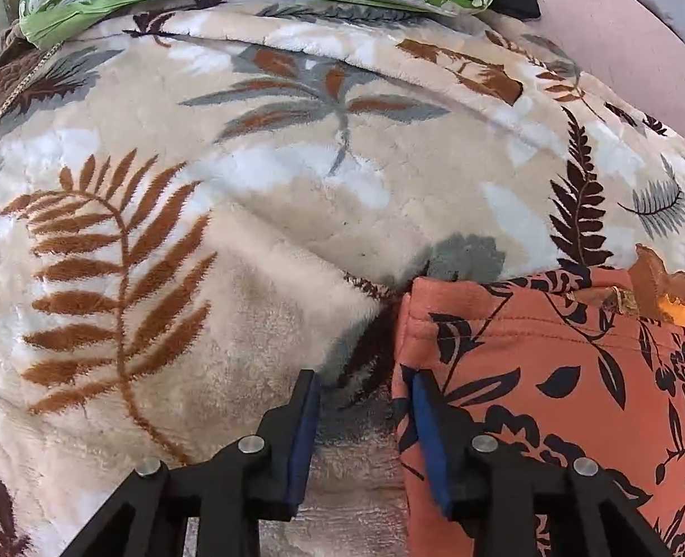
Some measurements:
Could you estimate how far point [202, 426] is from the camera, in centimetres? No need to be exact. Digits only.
10

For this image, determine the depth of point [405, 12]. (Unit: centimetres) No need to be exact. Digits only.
29

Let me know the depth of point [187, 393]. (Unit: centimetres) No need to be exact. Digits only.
11

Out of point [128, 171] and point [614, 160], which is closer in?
point [128, 171]

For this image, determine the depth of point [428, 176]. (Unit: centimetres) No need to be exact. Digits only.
19

